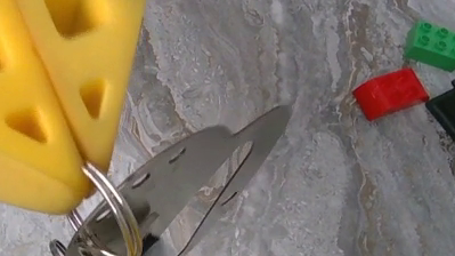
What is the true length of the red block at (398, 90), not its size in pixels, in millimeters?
57
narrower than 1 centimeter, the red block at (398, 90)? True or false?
False
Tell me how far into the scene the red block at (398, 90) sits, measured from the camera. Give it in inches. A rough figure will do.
16
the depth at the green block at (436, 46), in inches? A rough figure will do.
16
